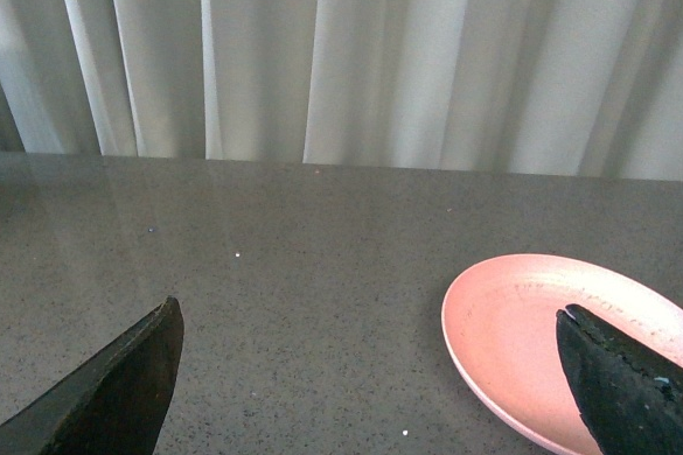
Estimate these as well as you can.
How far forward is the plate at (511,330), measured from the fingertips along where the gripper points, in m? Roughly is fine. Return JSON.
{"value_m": 0.24}
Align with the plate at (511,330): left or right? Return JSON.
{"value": "right"}
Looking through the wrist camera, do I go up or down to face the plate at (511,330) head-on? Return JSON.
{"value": "down"}
